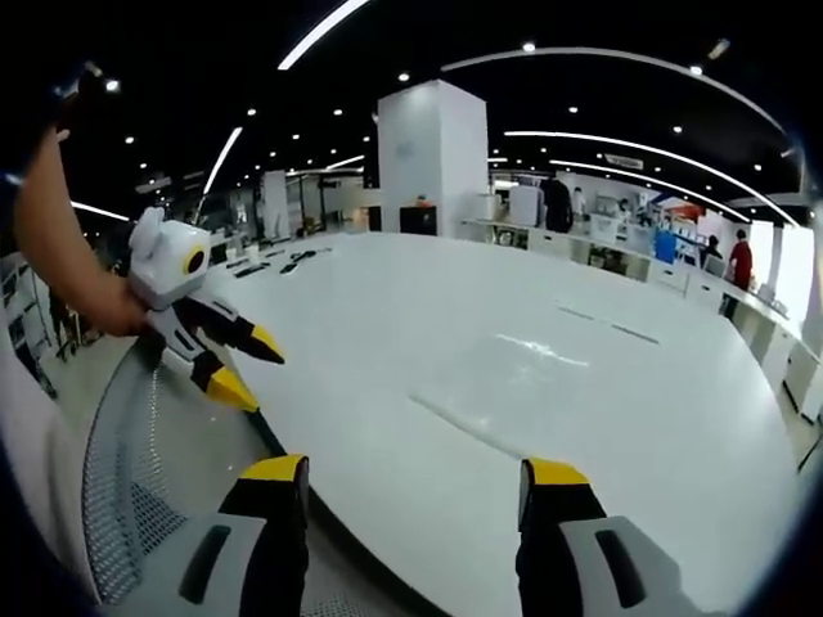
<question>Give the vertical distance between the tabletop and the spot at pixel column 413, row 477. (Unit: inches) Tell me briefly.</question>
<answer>It's 0.0 inches up.</answer>
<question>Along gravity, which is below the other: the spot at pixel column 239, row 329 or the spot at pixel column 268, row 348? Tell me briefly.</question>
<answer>It's the spot at pixel column 268, row 348.</answer>
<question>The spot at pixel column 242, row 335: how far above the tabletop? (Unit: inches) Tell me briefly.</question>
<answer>It's 4.1 inches up.</answer>
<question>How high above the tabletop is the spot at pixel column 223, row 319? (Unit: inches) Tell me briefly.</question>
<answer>Its height is 4.9 inches.</answer>
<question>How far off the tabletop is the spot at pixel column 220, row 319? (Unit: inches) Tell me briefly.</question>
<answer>It's 4.9 inches up.</answer>
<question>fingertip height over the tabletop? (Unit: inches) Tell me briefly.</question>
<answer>The tips are 4.2 inches up.</answer>
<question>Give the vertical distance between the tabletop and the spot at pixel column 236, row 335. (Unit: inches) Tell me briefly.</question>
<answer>Its height is 4.1 inches.</answer>
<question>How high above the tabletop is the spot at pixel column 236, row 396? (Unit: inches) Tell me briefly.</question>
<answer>Its height is 3.4 inches.</answer>
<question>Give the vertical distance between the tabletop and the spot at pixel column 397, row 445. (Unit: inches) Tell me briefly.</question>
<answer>It's 0.0 inches up.</answer>
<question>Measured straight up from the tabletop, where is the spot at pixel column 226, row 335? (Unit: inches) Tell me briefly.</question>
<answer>It's 4.2 inches up.</answer>
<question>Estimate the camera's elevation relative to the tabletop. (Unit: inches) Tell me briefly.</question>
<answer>It's 8.5 inches up.</answer>
